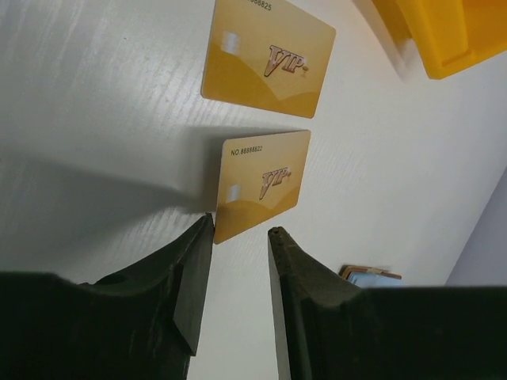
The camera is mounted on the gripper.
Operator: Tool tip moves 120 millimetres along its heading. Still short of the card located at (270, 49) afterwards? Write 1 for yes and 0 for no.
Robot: 0
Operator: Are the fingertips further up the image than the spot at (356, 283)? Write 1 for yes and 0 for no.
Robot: 1.
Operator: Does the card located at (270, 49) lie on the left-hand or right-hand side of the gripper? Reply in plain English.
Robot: Horizontally, the card located at (270, 49) is offset from the gripper to the right.
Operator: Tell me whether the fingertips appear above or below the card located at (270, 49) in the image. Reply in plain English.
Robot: In the image, the fingertips are below the card located at (270, 49).
